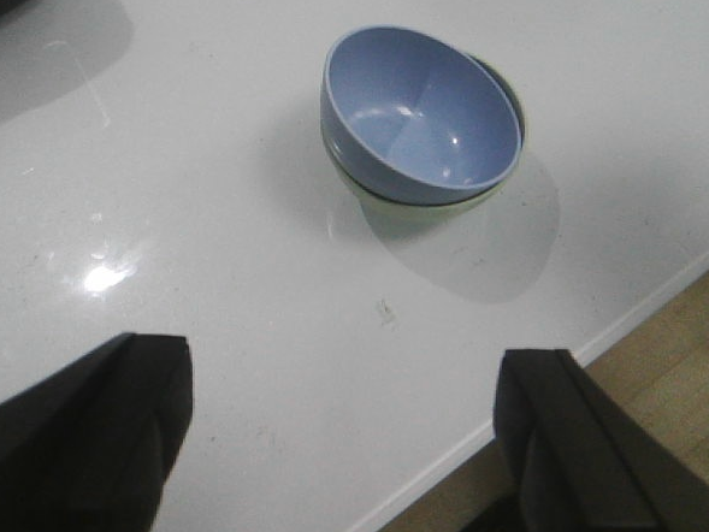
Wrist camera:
the point at (x=653, y=234) observed depth ... 0.411 metres.
the point at (x=12, y=64) camera distance ... 0.467 metres.
the point at (x=141, y=312) camera distance ... 0.385 metres.
the point at (x=515, y=147) depth estimate ... 0.370 metres.
distance from the point at (x=141, y=312) to the point at (x=653, y=234) ... 0.349 metres.
closer one (the point at (x=462, y=42), the point at (x=114, y=278)) ... The point at (x=114, y=278).
3D dist the point at (x=114, y=278) to the point at (x=462, y=42) ... 0.324 metres.
